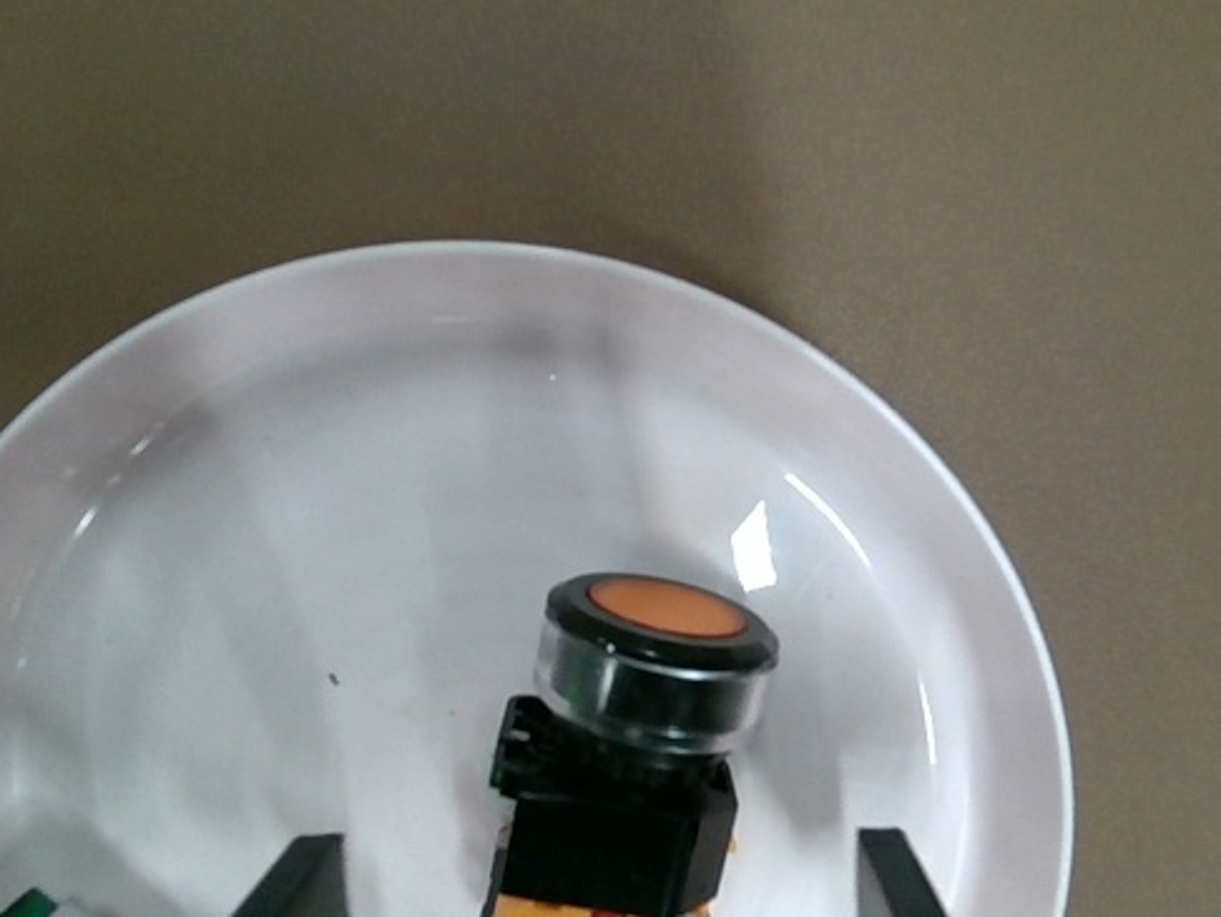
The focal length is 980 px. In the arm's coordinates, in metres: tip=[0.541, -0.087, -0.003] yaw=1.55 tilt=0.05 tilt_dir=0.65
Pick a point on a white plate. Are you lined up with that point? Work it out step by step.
White plate: at (232, 553)
Going straight down, the gripper lands at: (599, 857)
Offset right in the image ~ -0.058 m
Offset up in the image ~ 0.053 m
Image right, in the arm's axes = (cos(yaw), sin(yaw)) = (cos(1.55), sin(1.55)) = (0.021, 1.000)
Image up, in the arm's axes = (-sin(yaw), cos(yaw)) = (-1.000, 0.021)
Move = offset right * image right + offset up * image up = -0.058 * (0.021, 1.000) + 0.053 * (-1.000, 0.021) = (-0.054, -0.057) m
New position = tip + move = (0.541, -0.087) + (-0.054, -0.057) = (0.487, -0.144) m
Distance to move = sqrt((-0.054)**2 + (-0.057)**2) = 0.079 m
Lined up (within 0.02 m)? 0.079 >= 0.02, so no
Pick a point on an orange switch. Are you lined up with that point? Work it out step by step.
Orange switch: at (619, 815)
Going straight down, the gripper lands at: (599, 857)
Offset right in the image ~ 0.004 m
Offset up in the image ~ 0.020 m
Image right, in the arm's axes = (cos(yaw), sin(yaw)) = (cos(1.55), sin(1.55)) = (0.021, 1.000)
Image up, in the arm's axes = (-sin(yaw), cos(yaw)) = (-1.000, 0.021)
Move = offset right * image right + offset up * image up = 0.004 * (0.021, 1.000) + 0.020 * (-1.000, 0.021) = (-0.020, 0.004) m
New position = tip + move = (0.541, -0.087) + (-0.020, 0.004) = (0.521, -0.083) m
Distance to move = sqrt((-0.020)**2 + 0.004**2) = 0.02040 m
Lined up (within 0.02 m)? 0.02040 >= 0.02, so no
